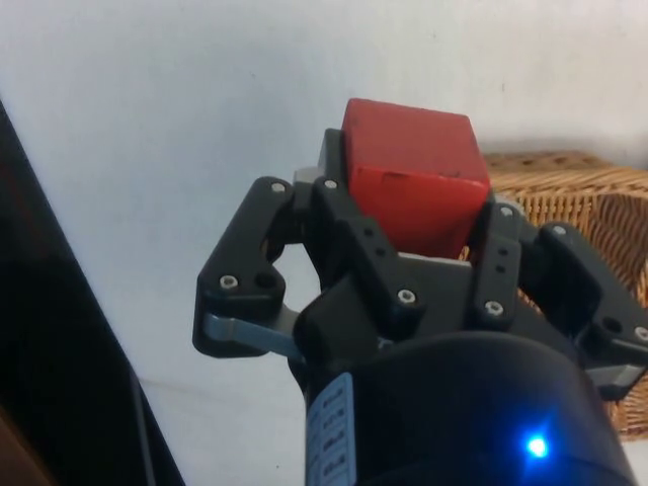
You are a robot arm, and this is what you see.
Seen from the camera, which is farther off, point [23, 260] or the cube at [411, 181]?
=> point [23, 260]
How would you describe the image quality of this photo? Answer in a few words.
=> Slightly soft and a bit grainy
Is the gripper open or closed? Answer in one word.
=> Closed
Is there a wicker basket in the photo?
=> Yes, a wicker basket is partly visible on the right.
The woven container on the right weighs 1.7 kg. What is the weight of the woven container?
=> The woven container weighs 1.7 kg.
